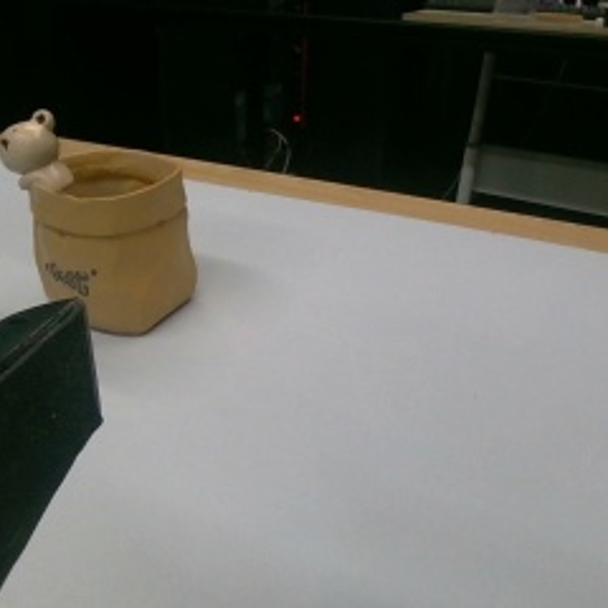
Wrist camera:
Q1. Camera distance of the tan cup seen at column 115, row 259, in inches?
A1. 10.3 in

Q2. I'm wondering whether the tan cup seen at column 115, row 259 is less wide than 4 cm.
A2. nope

